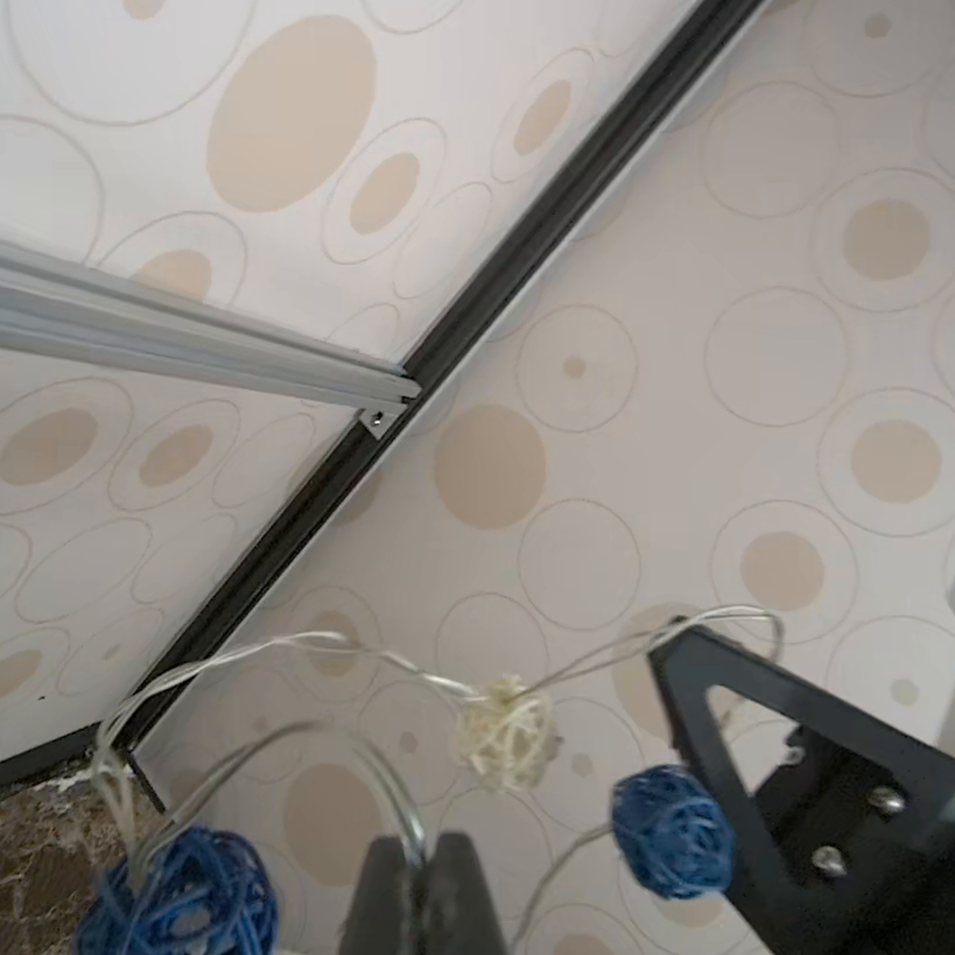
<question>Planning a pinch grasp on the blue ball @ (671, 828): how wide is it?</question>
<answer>That'd be about 2.6 cm.</answer>
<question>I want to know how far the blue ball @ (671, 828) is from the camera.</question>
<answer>Looks like 18.7 cm.</answer>
